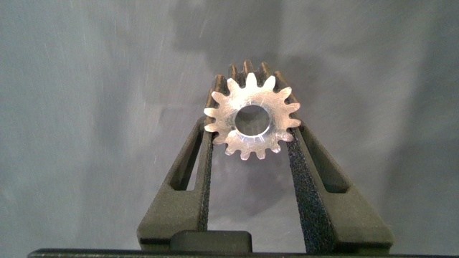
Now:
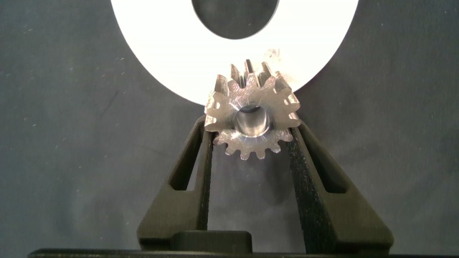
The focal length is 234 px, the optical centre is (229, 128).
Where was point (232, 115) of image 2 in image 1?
moved
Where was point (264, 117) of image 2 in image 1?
moved
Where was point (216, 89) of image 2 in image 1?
moved
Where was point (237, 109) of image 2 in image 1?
moved
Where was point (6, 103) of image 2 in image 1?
out of view
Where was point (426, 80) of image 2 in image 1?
out of view
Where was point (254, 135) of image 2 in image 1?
moved
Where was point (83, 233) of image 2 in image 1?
[133, 150]
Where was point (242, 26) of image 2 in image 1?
out of view
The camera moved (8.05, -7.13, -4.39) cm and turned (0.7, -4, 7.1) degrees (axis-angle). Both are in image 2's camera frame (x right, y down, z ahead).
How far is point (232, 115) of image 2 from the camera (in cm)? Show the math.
Match in image 1: it moved, so can't triangulate
Estimated depth ≈ 10.1 cm
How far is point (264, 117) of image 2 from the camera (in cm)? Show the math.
Match in image 1: it moved, so can't triangulate
Estimated depth ≈ 10.8 cm
